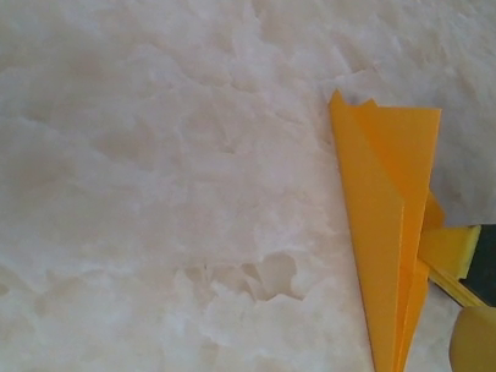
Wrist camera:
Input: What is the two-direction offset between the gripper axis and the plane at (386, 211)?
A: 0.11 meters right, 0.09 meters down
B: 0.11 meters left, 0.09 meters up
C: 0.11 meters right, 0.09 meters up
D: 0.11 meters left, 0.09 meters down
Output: A
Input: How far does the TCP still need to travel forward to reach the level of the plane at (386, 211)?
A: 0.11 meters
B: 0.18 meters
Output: B
